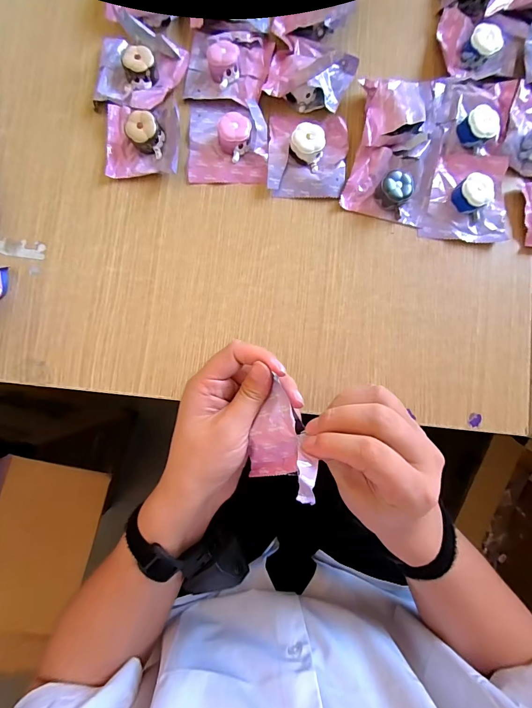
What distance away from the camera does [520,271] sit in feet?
1.187

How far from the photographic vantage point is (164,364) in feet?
1.132

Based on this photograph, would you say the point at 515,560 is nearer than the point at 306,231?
No

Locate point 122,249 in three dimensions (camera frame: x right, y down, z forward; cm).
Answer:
(-14.8, -10.9, 35.5)

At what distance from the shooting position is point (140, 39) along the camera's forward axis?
35.3 centimetres

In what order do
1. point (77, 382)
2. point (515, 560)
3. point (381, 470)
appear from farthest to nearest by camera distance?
point (515, 560) > point (77, 382) > point (381, 470)

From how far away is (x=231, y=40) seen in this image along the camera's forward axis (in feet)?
1.204

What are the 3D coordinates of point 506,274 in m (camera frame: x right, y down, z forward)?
(0.251, -0.083, 0.359)

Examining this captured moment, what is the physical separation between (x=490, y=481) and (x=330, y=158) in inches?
32.92

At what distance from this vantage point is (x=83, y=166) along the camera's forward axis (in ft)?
1.182

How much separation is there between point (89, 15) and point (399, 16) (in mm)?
344

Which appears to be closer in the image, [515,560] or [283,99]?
[283,99]

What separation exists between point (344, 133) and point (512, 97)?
0.186 meters

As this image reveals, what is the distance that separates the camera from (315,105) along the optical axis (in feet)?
1.215

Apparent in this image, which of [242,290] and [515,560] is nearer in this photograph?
[242,290]

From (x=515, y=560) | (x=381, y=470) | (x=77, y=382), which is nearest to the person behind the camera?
(x=381, y=470)

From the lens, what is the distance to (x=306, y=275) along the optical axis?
0.356 meters

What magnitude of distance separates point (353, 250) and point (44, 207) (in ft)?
1.060

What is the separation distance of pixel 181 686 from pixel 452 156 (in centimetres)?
54.7

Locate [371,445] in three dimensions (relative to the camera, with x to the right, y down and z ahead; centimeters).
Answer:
(6.5, 5.6, 21.1)

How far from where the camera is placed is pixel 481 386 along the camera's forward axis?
34.8 centimetres

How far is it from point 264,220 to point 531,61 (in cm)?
33.4

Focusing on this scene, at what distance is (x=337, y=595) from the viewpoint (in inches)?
15.88
